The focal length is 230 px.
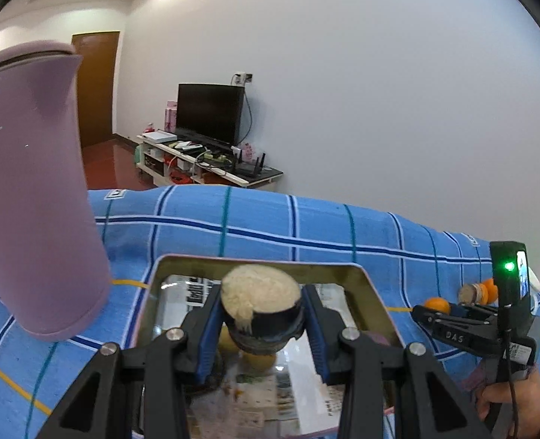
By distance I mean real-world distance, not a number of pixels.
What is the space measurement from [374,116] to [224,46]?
52.30 inches

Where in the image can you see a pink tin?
(255, 259)

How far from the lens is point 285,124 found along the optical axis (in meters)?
1.451

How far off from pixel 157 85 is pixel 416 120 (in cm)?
261.6

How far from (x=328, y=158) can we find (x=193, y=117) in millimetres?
1185

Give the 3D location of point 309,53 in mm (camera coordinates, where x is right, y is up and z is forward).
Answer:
(257, 1056, 1166)

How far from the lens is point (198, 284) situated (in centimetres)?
20.7

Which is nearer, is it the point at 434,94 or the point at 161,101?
the point at 434,94

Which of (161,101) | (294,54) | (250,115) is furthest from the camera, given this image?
(161,101)

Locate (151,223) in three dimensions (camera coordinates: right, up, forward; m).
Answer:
(-0.132, -0.003, 0.233)

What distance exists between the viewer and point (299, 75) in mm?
1268

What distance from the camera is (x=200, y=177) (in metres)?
1.576

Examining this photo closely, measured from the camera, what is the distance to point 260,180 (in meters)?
1.413

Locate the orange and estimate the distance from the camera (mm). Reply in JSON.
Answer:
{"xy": [437, 304], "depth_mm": 218}

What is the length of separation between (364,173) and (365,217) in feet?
3.563

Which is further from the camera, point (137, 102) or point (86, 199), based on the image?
point (137, 102)

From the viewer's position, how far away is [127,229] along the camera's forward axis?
231mm

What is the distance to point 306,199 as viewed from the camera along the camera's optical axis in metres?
0.297

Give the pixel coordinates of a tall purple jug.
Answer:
(26, 200)

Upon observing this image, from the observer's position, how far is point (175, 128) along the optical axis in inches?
78.55
